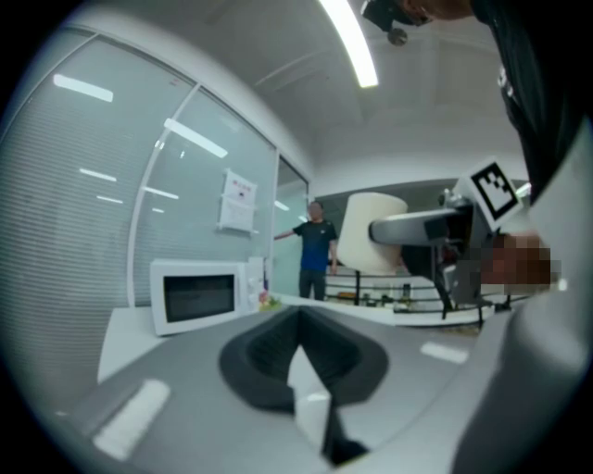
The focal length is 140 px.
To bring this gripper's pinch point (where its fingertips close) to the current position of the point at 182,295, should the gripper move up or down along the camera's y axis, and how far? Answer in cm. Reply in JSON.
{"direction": "down", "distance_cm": 14.5}

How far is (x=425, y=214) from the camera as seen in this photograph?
0.106m

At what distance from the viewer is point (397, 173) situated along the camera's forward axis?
1769mm

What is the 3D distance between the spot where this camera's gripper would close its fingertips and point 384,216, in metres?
0.123

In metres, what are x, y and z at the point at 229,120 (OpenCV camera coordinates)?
(-0.607, -1.043, 0.960)

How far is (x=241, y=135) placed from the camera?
1.086 meters

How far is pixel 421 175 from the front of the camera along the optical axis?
158.2 cm

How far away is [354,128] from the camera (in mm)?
2198

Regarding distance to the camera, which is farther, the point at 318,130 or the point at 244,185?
the point at 318,130

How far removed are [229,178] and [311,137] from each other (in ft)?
7.837

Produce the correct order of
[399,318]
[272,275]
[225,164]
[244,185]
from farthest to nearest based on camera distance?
1. [399,318]
2. [272,275]
3. [244,185]
4. [225,164]

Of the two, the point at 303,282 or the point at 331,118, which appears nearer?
the point at 303,282

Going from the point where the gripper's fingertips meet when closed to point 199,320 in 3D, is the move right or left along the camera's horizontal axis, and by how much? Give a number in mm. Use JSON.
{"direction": "left", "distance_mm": 364}

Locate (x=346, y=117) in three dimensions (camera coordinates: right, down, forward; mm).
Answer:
(946, -2302, 2100)

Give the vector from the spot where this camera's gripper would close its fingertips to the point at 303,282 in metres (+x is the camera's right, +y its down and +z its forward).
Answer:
(0.073, 0.559, 1.710)

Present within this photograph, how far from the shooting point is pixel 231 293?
0.519 metres

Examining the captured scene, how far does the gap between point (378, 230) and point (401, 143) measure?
277.9 cm

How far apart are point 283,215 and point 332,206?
4.069m

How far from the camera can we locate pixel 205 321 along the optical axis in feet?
1.371

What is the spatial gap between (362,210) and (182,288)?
55.7 centimetres

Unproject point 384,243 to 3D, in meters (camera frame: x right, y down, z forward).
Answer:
(0.095, 0.007, 0.138)

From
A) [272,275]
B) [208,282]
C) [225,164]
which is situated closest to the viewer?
[208,282]

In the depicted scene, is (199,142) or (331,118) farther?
(331,118)

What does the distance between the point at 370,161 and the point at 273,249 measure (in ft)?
6.841

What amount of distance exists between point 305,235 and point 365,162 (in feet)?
5.321

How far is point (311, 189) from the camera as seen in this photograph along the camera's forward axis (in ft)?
7.793

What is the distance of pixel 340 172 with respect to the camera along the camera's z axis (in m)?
2.246
